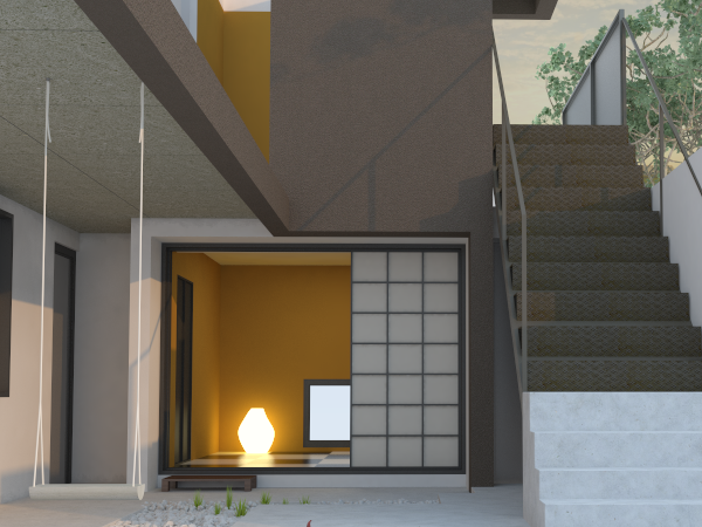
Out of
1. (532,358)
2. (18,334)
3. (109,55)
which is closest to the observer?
(109,55)

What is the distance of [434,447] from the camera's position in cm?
863

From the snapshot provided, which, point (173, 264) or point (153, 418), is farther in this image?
point (173, 264)

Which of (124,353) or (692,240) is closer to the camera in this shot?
(692,240)

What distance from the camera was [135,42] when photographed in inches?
151

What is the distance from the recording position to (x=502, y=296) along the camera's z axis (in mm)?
8404

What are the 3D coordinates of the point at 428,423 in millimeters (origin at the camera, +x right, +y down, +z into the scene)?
(658, 1352, 8659)

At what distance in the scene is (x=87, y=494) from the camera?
449cm

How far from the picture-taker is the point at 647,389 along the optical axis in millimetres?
5921

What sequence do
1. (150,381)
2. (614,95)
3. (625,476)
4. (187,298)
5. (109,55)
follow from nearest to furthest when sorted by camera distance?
(109,55) < (625,476) < (150,381) < (614,95) < (187,298)

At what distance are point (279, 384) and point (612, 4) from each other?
41.2 ft

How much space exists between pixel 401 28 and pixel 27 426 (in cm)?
422

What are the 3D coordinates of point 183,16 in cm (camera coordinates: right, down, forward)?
(-187, -276, 1203)

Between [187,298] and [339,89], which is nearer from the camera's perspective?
[339,89]

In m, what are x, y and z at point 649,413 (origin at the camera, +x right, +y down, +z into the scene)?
(1.65, 0.83, 5.57)

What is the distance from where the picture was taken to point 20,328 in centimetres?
790

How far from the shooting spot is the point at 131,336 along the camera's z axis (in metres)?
8.41

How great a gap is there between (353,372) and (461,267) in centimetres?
128

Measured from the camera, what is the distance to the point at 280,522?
18.9ft

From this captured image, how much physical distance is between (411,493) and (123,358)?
2923mm

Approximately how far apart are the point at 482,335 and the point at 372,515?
2307 mm

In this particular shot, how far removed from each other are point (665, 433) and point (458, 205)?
3160 millimetres

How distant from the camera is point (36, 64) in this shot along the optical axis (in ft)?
15.1
